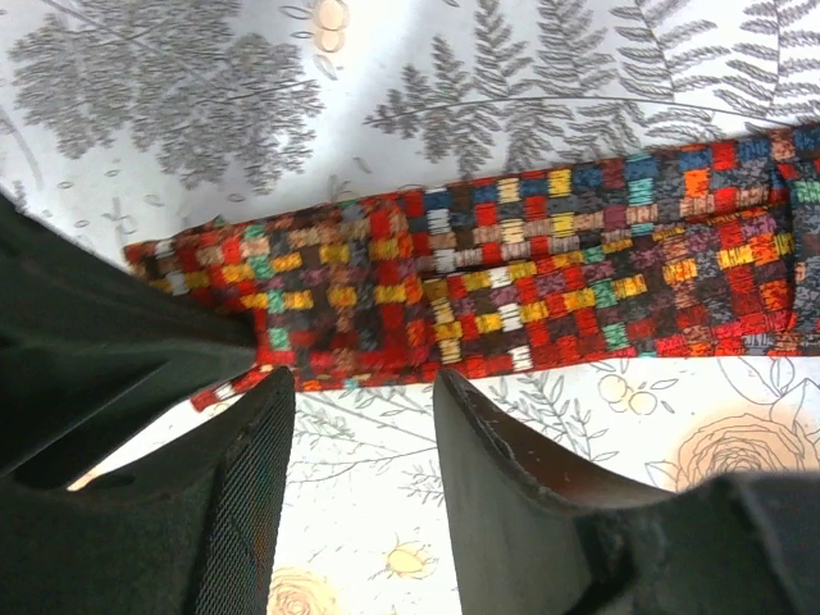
- Is the red-orange patchwork fabric necktie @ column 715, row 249 sitting left or right of the fingertips?
- right
- Given the gripper's current pointing direction, how far ahead of the fingertips is the red-orange patchwork fabric necktie? Give it in mm. Roughly is fine.
- ~32mm
